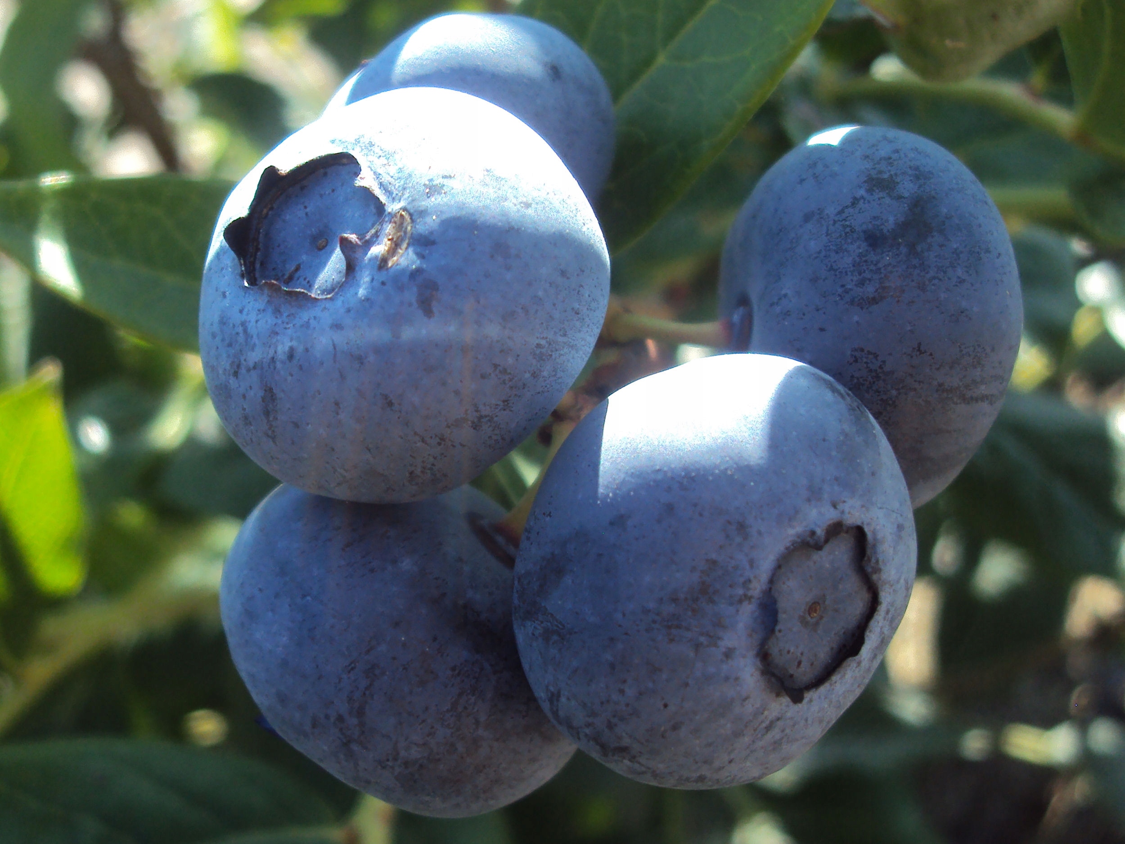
(1) Where along the depth axis is the blueberry @ (712,570), counting from the camera?
Solution: 5.5cm.
(2) Looking at this photo, what's the depth of the blueberry calyx crown @ (315,226)?
Solution: 5.9cm.
(3) Estimate how far from the lens the blueberry cluster @ (655,482) is.
Solution: 5.7cm.
(4) what is distance of the blueberry stem @ (659,329) to the camera
Solution: 7.1cm.
(5) From the camera's point of view, is the surface at (680,169) more than 20cm away? True or false?
Solution: False.
(6) What's the distance from my viewpoint to the surface at (576,260)?
Solution: 5.8cm.
